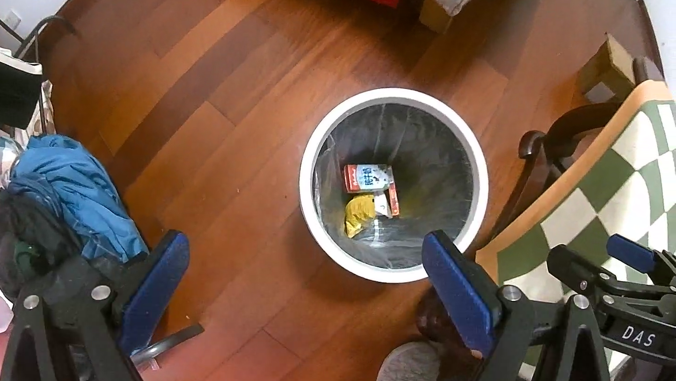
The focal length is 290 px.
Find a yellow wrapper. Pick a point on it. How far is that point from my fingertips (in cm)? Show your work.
Where the fingertips would meet: pixel (304, 223), depth ~ 13.1 cm
Yellow wrapper: pixel (358, 213), depth ~ 51.5 cm
Forward = object depth - fingertip depth = 51.5 - 13.1 = 38.4 cm
Right of the fingertips ~ 9.9 cm
Down from the fingertips ~ 8.5 cm
Straight-line distance = sqrt(forward**2 + right**2 + down**2) = sqrt(38.4**2 + 9.9**2 + 8.5**2) = 40.6 cm
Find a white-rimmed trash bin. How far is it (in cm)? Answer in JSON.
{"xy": [395, 99], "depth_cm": 36.9}
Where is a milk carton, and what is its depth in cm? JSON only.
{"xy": [367, 177], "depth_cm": 51.7}
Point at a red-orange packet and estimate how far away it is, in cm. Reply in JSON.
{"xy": [391, 200], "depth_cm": 53.3}
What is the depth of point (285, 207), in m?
0.61
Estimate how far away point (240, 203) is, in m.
0.62
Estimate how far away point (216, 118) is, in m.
0.69
